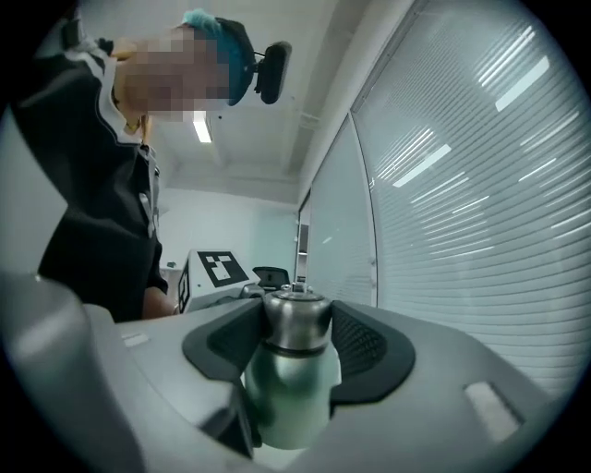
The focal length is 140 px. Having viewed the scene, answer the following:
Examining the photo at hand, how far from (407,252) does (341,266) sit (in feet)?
1.59

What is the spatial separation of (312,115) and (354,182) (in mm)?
1788

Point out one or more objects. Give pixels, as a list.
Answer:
- steel lid (297,318)

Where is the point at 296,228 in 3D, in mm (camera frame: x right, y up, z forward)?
(-5, 88, 2730)

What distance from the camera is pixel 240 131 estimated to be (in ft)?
7.00

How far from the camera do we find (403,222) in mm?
457

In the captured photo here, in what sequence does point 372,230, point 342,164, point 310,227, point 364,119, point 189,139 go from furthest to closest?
point 189,139, point 310,227, point 342,164, point 364,119, point 372,230

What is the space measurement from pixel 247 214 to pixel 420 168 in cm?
265.8

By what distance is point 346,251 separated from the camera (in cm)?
83.0

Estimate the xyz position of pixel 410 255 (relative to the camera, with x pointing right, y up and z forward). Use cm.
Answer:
(39.6, -7.8, 40.7)

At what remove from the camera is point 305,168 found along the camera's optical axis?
2.50m

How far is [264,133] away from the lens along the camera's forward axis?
2211mm

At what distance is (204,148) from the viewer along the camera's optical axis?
7.611 ft

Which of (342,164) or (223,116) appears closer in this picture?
(342,164)

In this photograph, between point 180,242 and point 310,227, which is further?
point 180,242

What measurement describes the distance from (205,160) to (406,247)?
12.191 ft

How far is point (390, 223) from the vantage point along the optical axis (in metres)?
0.52

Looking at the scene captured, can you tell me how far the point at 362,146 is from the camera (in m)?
0.75
